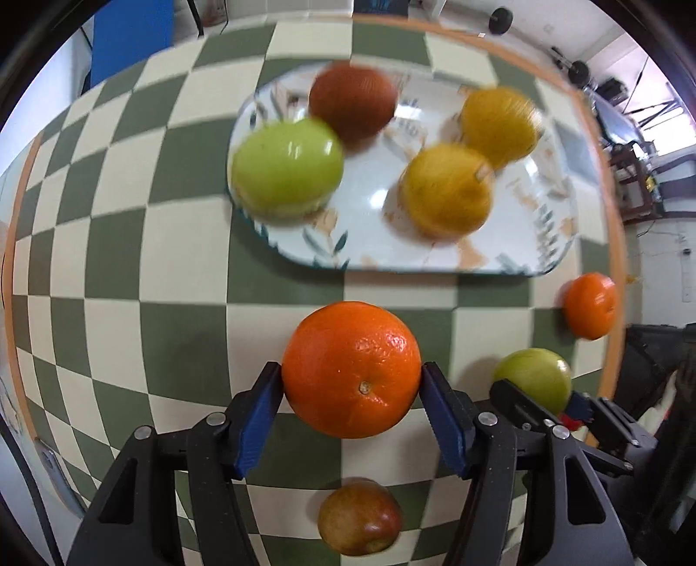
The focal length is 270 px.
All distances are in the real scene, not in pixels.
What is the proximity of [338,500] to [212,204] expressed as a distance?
0.230m

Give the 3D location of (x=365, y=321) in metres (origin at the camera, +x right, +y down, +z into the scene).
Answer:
(0.006, 0.010, 0.106)

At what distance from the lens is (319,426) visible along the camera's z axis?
0.341ft

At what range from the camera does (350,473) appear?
17.9 centimetres

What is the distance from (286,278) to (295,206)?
5.5 cm

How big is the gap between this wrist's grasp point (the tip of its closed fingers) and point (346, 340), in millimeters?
35

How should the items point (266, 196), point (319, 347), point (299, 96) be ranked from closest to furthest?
1. point (319, 347)
2. point (266, 196)
3. point (299, 96)

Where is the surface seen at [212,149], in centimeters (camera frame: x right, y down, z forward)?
(-10.6, -11.3, 16.4)

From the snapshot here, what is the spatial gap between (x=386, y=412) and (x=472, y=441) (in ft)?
0.140

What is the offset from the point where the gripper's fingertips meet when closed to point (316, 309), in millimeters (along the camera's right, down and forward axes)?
(-21, -26, 44)

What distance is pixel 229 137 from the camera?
165 millimetres

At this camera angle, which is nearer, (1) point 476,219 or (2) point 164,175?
(1) point 476,219

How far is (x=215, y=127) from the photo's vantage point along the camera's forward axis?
16.3cm

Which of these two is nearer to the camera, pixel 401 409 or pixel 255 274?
pixel 401 409

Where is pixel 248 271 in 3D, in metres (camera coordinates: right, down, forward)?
(-0.068, -0.017, 0.170)

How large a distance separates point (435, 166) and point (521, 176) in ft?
0.399

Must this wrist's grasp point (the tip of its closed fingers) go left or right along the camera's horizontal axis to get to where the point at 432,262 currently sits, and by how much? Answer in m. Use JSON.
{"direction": "right", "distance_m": 0.050}

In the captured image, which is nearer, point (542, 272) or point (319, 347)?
point (319, 347)

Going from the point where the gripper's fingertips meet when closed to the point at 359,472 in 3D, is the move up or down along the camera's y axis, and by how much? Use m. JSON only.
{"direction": "down", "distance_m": 0.106}

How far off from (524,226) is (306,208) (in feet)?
0.564

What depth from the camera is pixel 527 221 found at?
0.181m

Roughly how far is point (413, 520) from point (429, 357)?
174 millimetres

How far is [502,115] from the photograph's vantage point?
0.125 metres

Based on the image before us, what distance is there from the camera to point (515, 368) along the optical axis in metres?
0.139

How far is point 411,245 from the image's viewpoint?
0.542 feet

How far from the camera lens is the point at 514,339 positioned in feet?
0.627

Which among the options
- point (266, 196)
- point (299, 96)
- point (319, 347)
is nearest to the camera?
point (319, 347)
